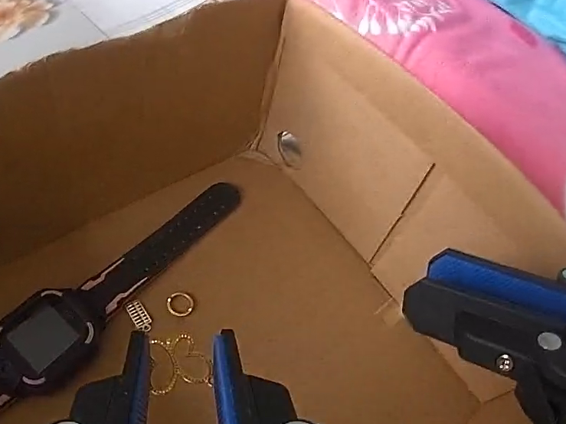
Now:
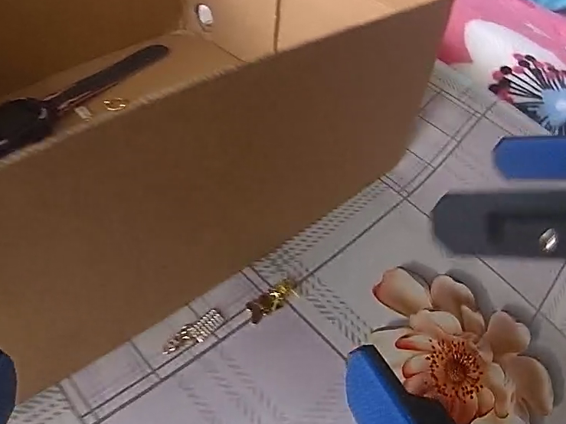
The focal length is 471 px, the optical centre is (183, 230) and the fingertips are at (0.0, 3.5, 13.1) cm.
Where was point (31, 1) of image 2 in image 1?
[63, 144]
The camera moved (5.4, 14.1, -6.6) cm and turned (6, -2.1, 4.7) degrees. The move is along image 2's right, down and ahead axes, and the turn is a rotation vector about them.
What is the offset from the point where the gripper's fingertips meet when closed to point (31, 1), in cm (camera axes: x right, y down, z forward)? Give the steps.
In image 1: (63, 144)
Lens distortion: too large to triangulate
Estimated depth ~ 27.8 cm
Right of the camera ~ -10.2 cm
Down from the camera ~ -15.3 cm
Offset = (right, down, depth) - fingertips = (-10.2, -15.3, 27.8) - (0.0, 3.5, 13.1) = (-10.2, -18.8, 14.7) cm
Would closing now pinch that exact spot? no
